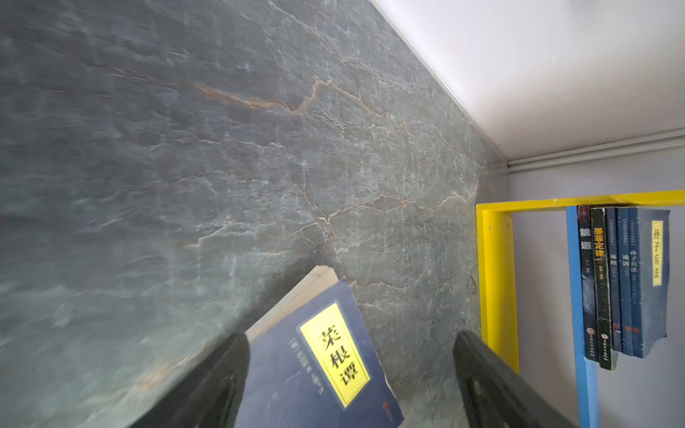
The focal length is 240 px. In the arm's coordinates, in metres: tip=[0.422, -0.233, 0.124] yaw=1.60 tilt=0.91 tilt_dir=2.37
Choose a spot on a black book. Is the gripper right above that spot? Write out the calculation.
Black book: pixel (605, 329)
Spot straight below the gripper: (242, 301)
Offset right in the image ≈ 0.422 m
Offset up in the image ≈ -0.073 m
Image right, in the arm's axes = (cos(yaw), sin(yaw)) = (cos(1.60), sin(1.60)) = (-0.029, 1.000)
Image up, in the arm's axes = (-sin(yaw), cos(yaw)) = (-1.000, -0.029)
Move = offset right · image right + offset up · image up = 0.422 · (-0.029, 1.000) + (-0.073) · (-1.000, -0.029) = (0.061, 0.424) m
New position = tip + move = (0.422, -0.233) + (0.061, 0.424) = (0.483, 0.191) m
Length of the move = √(0.061² + 0.424²) = 0.428 m
Lined up (within 0.02 m)? 0.428 ≥ 0.02, so no
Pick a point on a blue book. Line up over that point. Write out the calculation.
Blue book: pixel (315, 382)
Spot straight below the gripper: (242, 301)
Offset right in the image ≈ 0.054 m
Offset up in the image ≈ -0.065 m
Image right, in the arm's axes = (cos(yaw), sin(yaw)) = (cos(1.60), sin(1.60)) = (-0.029, 1.000)
Image up, in the arm's axes = (-sin(yaw), cos(yaw)) = (-1.000, -0.029)
Move = offset right · image right + offset up · image up = 0.054 · (-0.029, 1.000) + (-0.065) · (-1.000, -0.029) = (0.063, 0.056) m
New position = tip + move = (0.422, -0.233) + (0.063, 0.056) = (0.485, -0.177) m
Length of the move = √(0.063² + 0.056²) = 0.084 m
Lined up to begin with (within 0.02 m)? 0.084 ≥ 0.02, so no
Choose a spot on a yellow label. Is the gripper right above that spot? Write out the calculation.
Yellow label: pixel (326, 335)
Spot straight below the gripper: (242, 301)
Offset right in the image ≈ 0.057 m
Offset up in the image ≈ -0.029 m
Image right, in the arm's axes = (cos(yaw), sin(yaw)) = (cos(1.60), sin(1.60)) = (-0.029, 1.000)
Image up, in the arm's axes = (-sin(yaw), cos(yaw)) = (-1.000, -0.029)
Move = offset right · image right + offset up · image up = 0.057 · (-0.029, 1.000) + (-0.029) · (-1.000, -0.029) = (0.027, 0.058) m
New position = tip + move = (0.422, -0.233) + (0.027, 0.058) = (0.449, -0.175) m
Length of the move = √(0.027² + 0.058²) = 0.064 m
Lined up (within 0.02 m)? 0.064 ≥ 0.02, so no
